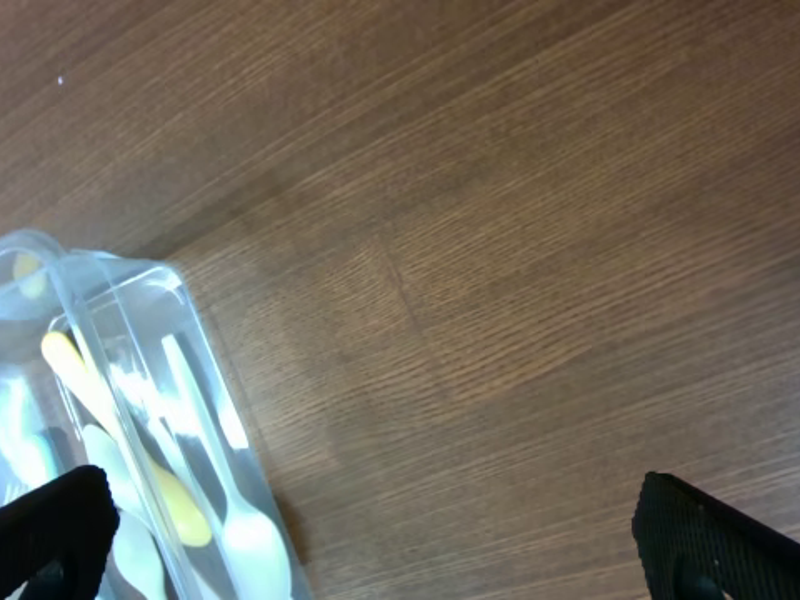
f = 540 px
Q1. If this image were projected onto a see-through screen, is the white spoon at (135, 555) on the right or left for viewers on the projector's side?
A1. left

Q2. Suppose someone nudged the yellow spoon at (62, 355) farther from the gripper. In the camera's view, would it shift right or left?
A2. left

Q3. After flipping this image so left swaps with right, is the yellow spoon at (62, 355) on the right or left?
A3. right

